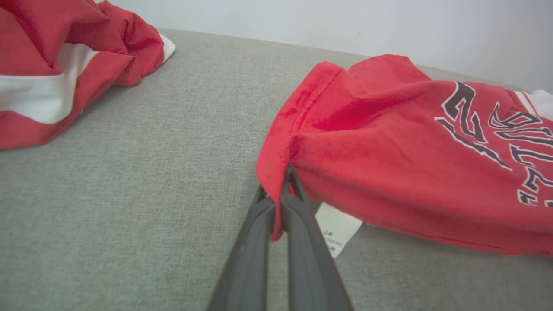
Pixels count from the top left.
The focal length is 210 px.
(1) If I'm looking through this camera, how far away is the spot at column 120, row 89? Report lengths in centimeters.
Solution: about 20.2 cm
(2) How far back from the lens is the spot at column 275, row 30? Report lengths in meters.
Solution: about 0.514 m
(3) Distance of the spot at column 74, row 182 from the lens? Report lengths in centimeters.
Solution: about 13.6 cm
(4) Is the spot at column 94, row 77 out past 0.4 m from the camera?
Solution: no
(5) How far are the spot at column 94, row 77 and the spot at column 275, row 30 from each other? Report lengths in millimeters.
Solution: about 457 mm
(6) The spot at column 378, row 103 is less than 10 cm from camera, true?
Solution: no
